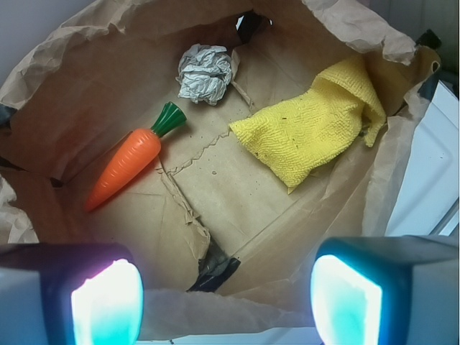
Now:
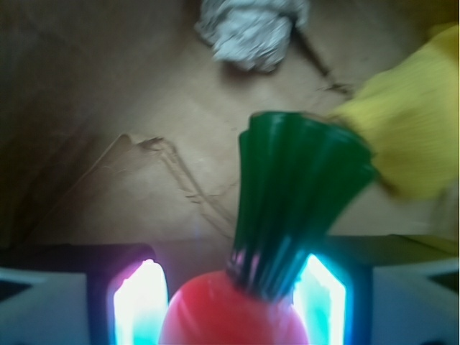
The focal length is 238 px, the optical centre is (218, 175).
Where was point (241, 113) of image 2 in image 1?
[196, 128]
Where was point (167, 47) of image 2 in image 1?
[160, 88]
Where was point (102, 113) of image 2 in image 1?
[121, 120]
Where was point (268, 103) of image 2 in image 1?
[213, 123]
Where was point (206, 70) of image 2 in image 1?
[181, 102]
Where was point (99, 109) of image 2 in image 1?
[120, 117]
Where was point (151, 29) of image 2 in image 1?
[152, 79]
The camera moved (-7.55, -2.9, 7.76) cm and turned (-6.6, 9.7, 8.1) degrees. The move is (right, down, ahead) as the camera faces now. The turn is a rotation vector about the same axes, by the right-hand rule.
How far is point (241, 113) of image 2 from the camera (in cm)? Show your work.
Same point in image 1: (196, 128)
Lens distortion: small
Corrected for the turn = (196, 128) rotated by (6.6, -9.7, -8.1) degrees = (144, 103)
Shift in x = 144 - 241 = -97 px
Pixels from centre = 144 - 218 = -74 px
Depth = (focal length × move right - pixels from centre × move ahead) / shift = (238 × (-7.55) - (-74) × 7.76) / (-97) = (-1796.9 - (-574.24)) / (-97) = -1222.66 / (-97) = 12.6 cm
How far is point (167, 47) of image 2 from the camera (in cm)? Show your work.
Same point in image 1: (160, 88)
Lens distortion: small
Corrected for the turn = (160, 88) rotated by (6.6, -9.7, -8.1) degrees = (95, 62)
Shift in x = 95 - 167 = -72 px
Pixels from centre = 95 - 218 = -123 px
Depth = (focal length × move right - pixels from centre × move ahead) / shift = (238 × (-7.55) - (-123) × 7.76) / (-72) = (-1796.9 - (-954.48)) / (-72) = -842.42 / (-72) = 11.7 cm
